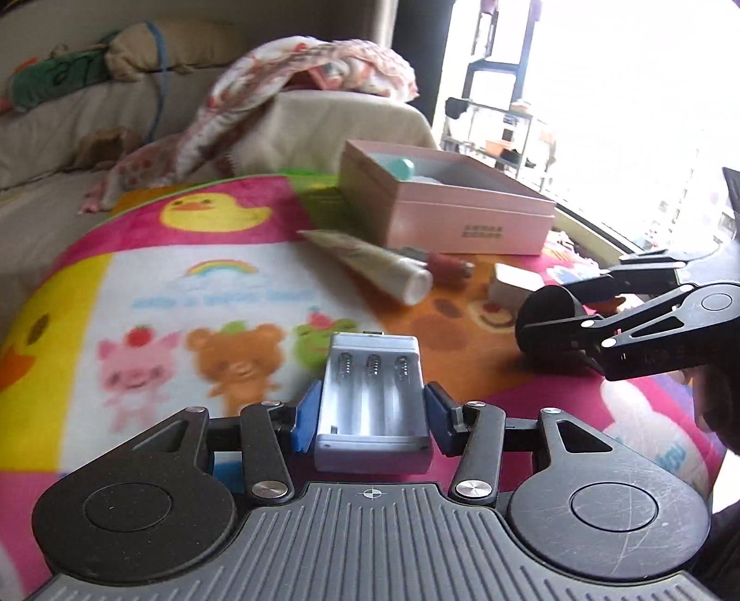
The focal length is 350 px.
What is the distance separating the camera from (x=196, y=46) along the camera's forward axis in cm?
72.3

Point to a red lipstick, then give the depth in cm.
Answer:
[447,266], 27.3 cm

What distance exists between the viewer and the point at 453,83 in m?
2.914

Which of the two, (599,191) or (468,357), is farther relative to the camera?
(599,191)

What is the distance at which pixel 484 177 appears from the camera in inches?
17.59

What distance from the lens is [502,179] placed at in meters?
0.416

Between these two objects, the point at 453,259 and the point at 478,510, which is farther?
the point at 453,259

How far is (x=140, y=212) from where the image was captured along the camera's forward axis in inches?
12.24

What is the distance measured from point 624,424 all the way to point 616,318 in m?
0.098

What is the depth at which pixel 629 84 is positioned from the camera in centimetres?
146.8

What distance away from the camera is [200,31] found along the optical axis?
71.5 cm

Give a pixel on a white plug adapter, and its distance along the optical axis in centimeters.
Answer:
[514, 287], 25.8 centimeters

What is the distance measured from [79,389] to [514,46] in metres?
3.193

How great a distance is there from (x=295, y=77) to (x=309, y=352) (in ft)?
1.577

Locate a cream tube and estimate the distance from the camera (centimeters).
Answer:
[370,266], 24.7 centimeters

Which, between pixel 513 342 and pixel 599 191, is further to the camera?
pixel 599 191

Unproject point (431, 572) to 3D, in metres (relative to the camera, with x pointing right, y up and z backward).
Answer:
(0.009, -0.041, -0.040)

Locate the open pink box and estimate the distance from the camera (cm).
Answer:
[463,217], 30.9 cm

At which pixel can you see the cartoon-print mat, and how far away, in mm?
(152, 296), 201 mm

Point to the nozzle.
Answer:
(551,319)

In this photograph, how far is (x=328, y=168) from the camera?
514 millimetres

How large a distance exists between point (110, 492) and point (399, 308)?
0.213 m

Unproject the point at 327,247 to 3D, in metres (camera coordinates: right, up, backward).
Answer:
(-0.036, 0.047, -0.277)
